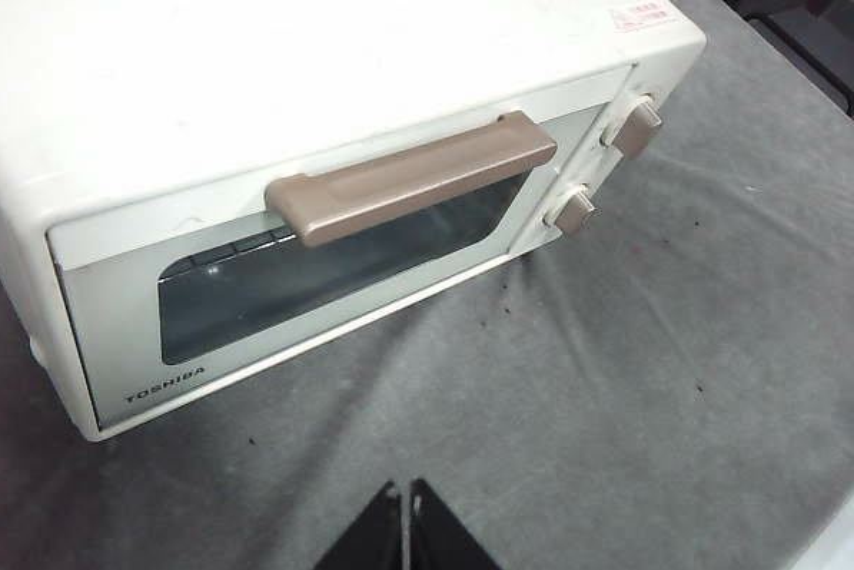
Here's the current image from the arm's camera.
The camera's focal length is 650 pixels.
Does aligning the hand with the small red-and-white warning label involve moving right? yes
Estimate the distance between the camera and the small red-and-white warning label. approximately 34.9 centimeters
